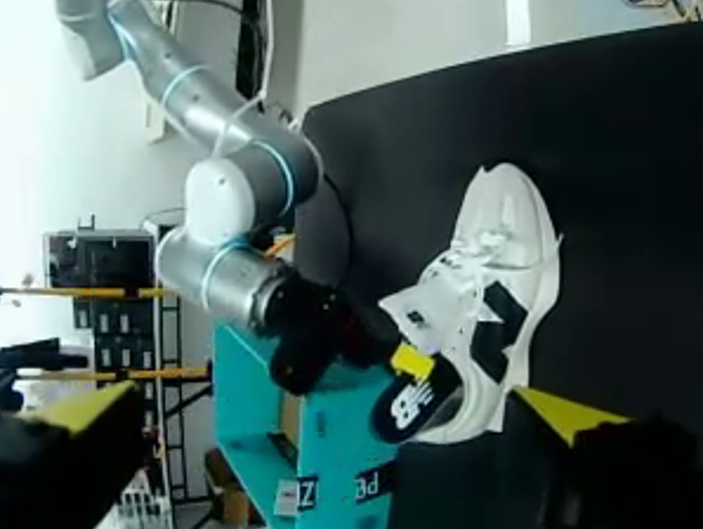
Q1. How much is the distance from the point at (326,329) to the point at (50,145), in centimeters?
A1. 296.9 centimeters

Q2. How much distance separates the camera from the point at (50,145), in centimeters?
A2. 266.4 centimeters

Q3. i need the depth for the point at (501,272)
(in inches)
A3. 17.3 inches

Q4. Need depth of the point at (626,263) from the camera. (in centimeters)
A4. 38.8 centimeters

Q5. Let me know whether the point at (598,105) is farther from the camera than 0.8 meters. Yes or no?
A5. no

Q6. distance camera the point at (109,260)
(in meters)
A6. 2.666 meters

